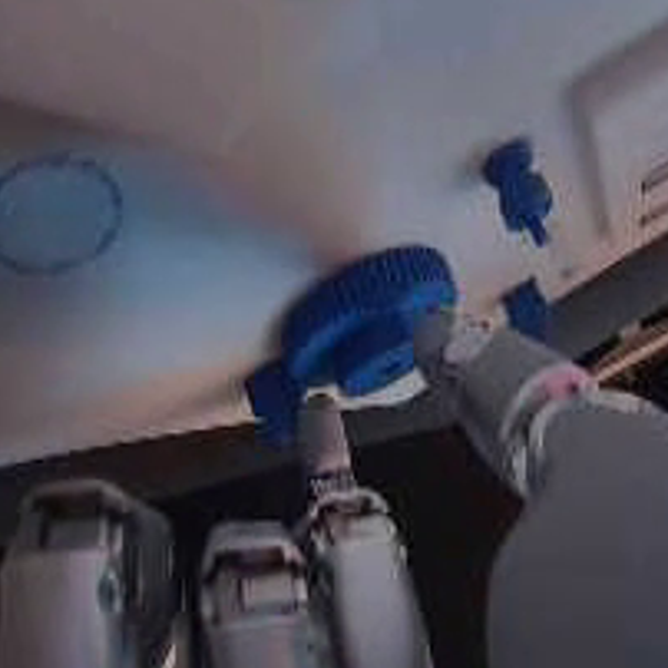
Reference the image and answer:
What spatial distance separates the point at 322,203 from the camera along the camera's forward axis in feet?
0.34

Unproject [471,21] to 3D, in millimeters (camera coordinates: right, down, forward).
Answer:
(21, -46, 73)

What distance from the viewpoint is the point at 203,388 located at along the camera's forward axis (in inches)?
6.06

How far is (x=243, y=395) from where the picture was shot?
176 millimetres

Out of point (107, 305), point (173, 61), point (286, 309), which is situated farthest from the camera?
point (286, 309)

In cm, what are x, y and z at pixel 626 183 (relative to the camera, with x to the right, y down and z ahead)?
(9.5, -4.7, 13.0)

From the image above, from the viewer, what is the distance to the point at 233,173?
0.284 feet

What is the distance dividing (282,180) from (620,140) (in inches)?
3.52

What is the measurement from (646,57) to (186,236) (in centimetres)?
10.7

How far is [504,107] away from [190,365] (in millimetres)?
104

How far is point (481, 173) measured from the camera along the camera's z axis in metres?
0.12

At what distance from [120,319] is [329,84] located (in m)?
0.06

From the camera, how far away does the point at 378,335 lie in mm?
136

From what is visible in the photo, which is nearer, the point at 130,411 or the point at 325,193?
the point at 325,193

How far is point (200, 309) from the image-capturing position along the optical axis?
0.385 feet

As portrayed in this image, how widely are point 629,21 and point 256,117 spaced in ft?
0.26

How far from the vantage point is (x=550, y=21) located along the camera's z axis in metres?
0.08

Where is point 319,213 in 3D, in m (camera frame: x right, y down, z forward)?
(-0.004, -0.023, 0.108)

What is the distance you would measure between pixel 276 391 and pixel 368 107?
0.09m

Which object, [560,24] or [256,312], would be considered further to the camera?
[256,312]

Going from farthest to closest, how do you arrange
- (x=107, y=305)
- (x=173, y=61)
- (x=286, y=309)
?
1. (x=286, y=309)
2. (x=107, y=305)
3. (x=173, y=61)

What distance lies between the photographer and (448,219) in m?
0.13
